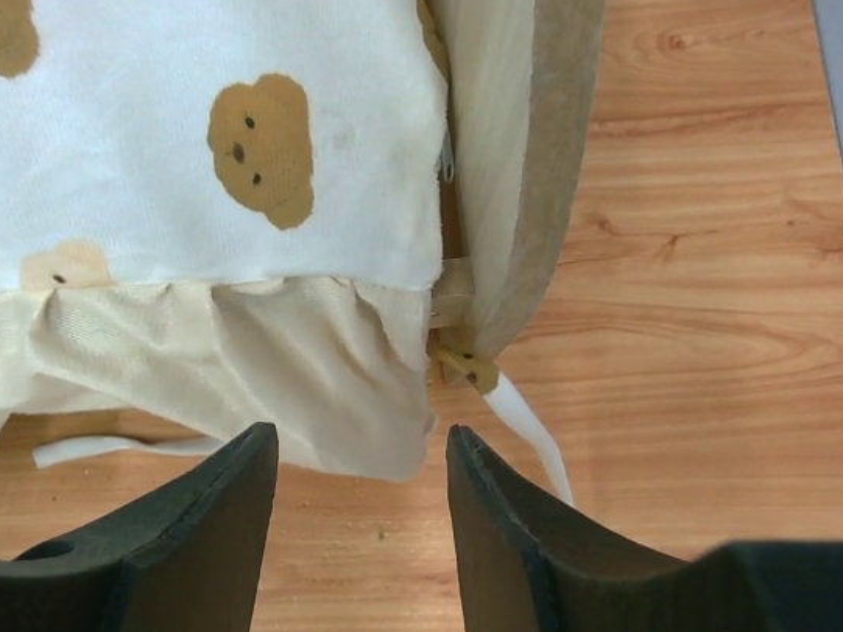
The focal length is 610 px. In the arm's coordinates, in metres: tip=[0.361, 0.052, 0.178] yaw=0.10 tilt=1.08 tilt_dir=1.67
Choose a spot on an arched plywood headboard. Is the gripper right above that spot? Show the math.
Arched plywood headboard: pixel (524, 47)
Spot straight below the gripper: (367, 456)
Offset right in the image: about 0.033 m
Offset up in the image: about 0.071 m
Image right, in the arm's axes = (cos(yaw), sin(yaw)) = (cos(0.10), sin(0.10)) = (0.995, 0.100)
Image up, in the arm's axes = (-sin(yaw), cos(yaw)) = (-0.100, 0.995)
Move = offset right * image right + offset up * image up = 0.033 * (0.995, 0.100) + 0.071 * (-0.100, 0.995) = (0.026, 0.074) m
Target = tip + move = (0.361, 0.052) + (0.026, 0.074) = (0.387, 0.126) m
Length of the move = sqrt(0.026^2 + 0.074^2) = 0.078 m
Lined up (within 0.02 m)? 0.078 >= 0.02, so no
